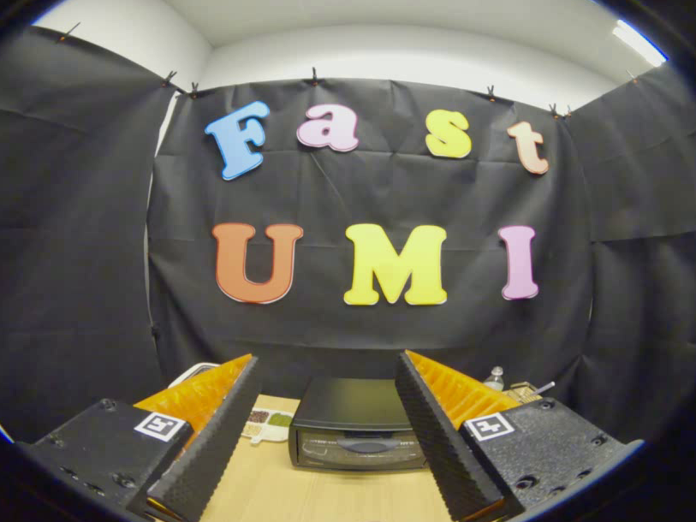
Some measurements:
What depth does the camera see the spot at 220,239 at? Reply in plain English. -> I'd say 863 millimetres.
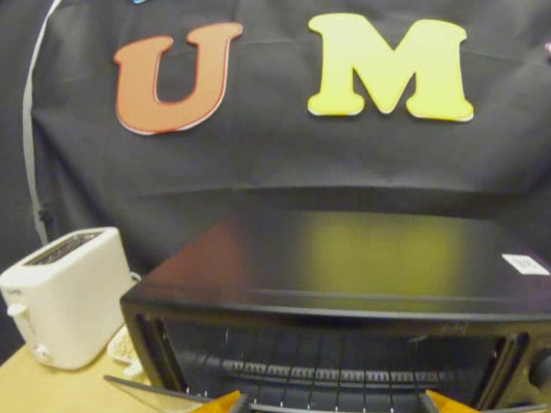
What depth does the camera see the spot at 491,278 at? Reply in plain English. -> I'd say 192 millimetres.
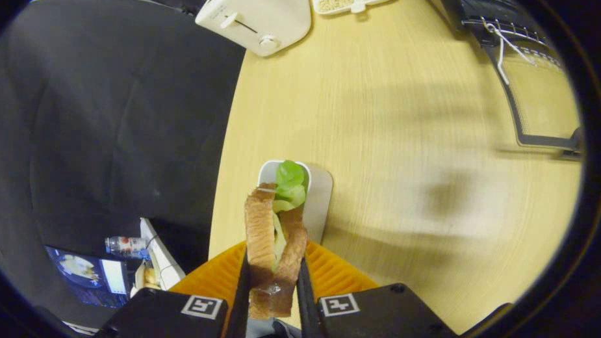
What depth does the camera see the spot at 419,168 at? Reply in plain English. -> I'd say 183 millimetres.
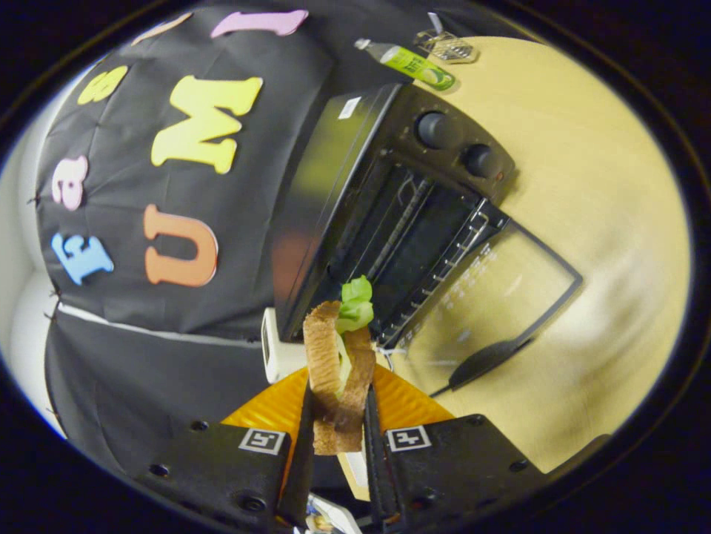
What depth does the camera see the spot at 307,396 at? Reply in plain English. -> I'd say 98 millimetres.
